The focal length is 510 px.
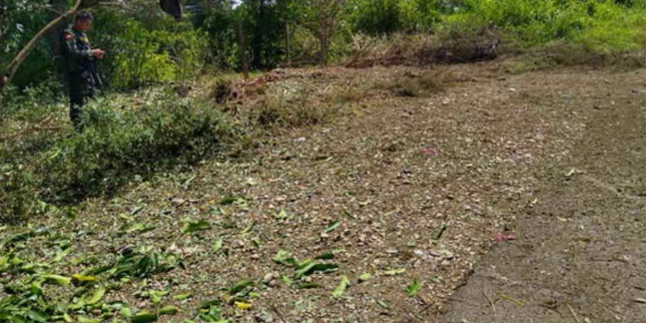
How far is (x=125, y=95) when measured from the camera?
7488 mm

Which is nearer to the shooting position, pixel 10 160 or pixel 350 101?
pixel 10 160

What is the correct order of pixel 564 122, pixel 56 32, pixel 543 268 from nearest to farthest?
pixel 543 268
pixel 564 122
pixel 56 32

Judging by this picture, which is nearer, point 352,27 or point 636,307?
point 636,307

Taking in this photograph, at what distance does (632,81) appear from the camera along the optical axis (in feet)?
23.9

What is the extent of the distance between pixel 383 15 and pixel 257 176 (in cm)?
897

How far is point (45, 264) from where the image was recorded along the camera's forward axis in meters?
3.04

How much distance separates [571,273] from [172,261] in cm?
229

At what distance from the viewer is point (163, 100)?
16.6 feet

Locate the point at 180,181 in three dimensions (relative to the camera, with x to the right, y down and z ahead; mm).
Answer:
(-1176, 165, 4212)

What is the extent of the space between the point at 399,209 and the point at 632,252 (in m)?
1.44

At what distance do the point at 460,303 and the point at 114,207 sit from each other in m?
2.59

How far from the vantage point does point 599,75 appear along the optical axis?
7842 mm

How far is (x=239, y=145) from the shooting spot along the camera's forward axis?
4.79 metres

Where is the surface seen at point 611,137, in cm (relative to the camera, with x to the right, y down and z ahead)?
(287, -24, 508)

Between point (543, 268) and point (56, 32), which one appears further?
point (56, 32)

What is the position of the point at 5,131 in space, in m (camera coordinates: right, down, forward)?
(-3.22, -0.30, 5.15)

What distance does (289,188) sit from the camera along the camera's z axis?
402 cm

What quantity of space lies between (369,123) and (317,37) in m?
5.40

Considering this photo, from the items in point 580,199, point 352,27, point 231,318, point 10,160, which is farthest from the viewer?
point 352,27

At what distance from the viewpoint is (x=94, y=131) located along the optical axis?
14.3 ft

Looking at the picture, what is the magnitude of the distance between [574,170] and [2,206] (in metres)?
4.51

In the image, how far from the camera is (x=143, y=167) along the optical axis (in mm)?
4419
